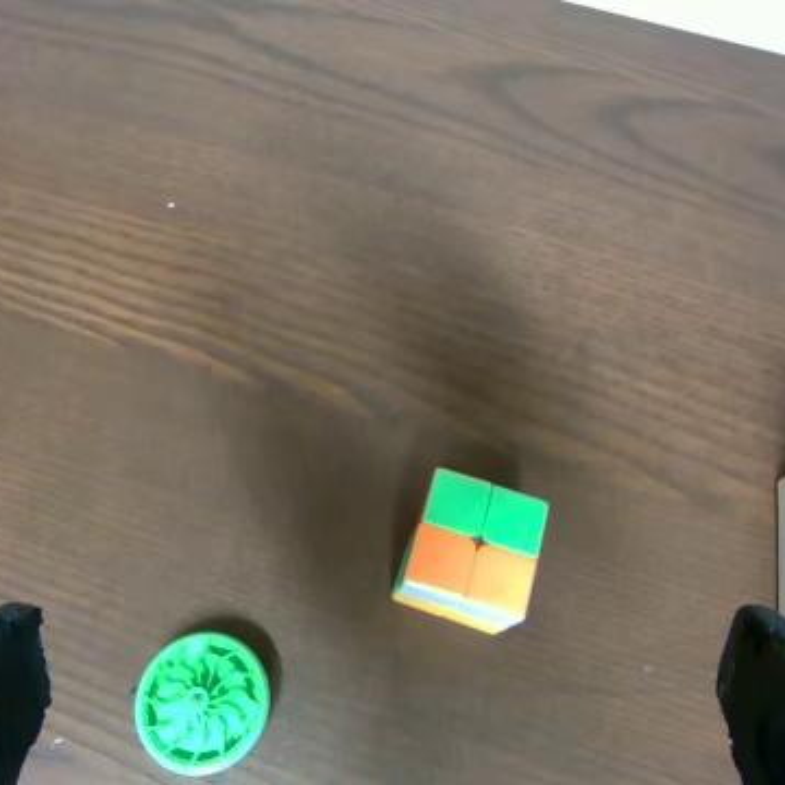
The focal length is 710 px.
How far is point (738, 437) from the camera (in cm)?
36.6
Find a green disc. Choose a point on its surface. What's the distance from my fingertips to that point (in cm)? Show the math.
Where the fingertips would meet: pixel (367, 643), depth ≈ 9.5 cm
Green disc: pixel (206, 690), depth ≈ 27.7 cm
Ahead = object depth - fingertip depth = 27.7 - 9.5 = 18.2 cm
Right of the fingertips ≈ -6.5 cm
Down from the fingertips ≈ 8.3 cm
Total distance = √(ahead² + right² + down²) = √(18.2² + (-6.5)² + 8.3²) = 21.0 cm
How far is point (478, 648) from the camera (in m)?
0.31
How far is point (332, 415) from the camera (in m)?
0.35
